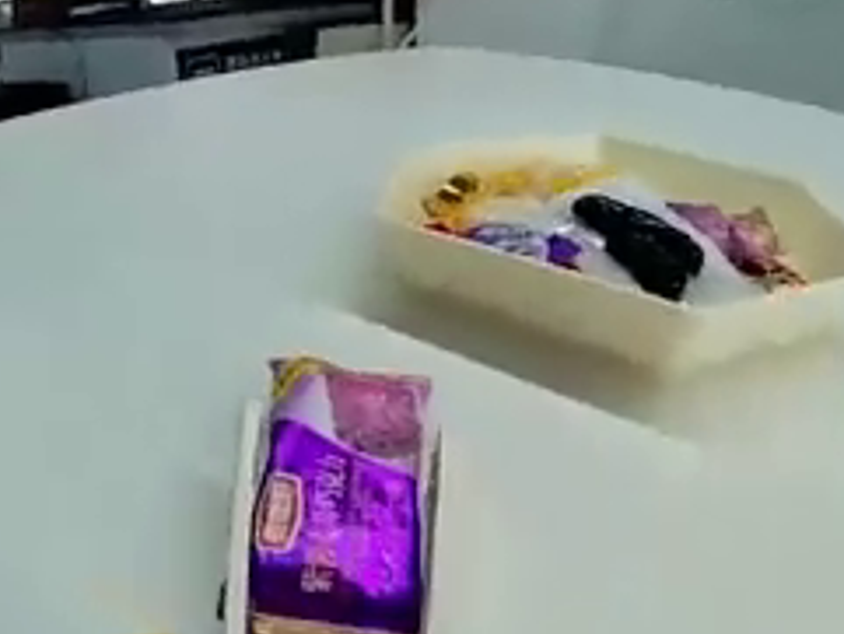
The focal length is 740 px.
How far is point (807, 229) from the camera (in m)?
0.274
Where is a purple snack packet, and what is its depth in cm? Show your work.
Pixel: (337, 527)
Edges: (254, 512), (426, 520)
Size in the image = √((426 - 254)² + (520 - 512)²) = 172 px
Physical size ≈ 3.4 cm
Depth = focal length · physical size / size in the image = 740 · 3.4 / 172 = 14.6 cm
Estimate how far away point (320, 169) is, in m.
0.440
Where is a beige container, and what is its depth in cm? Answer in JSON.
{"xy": [674, 338], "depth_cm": 18.6}
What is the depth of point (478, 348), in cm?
23.4
